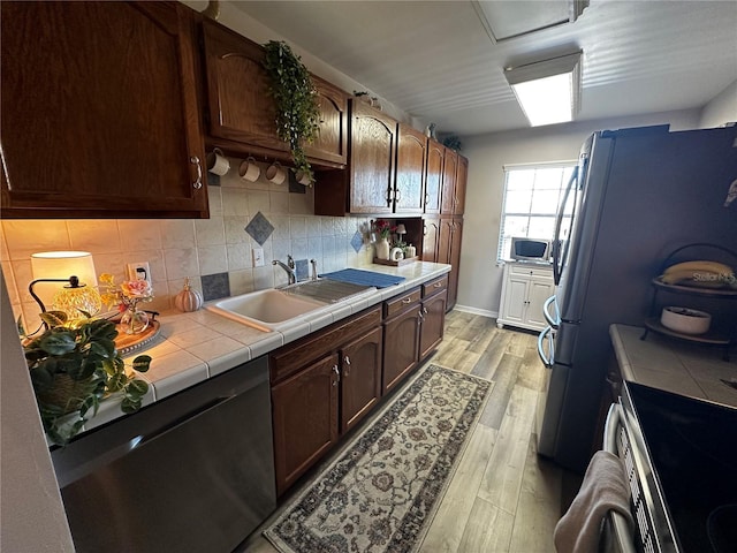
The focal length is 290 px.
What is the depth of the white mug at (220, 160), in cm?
137.5
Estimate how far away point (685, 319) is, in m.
1.179
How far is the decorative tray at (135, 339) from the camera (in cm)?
101.0
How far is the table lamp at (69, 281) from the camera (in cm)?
93.4
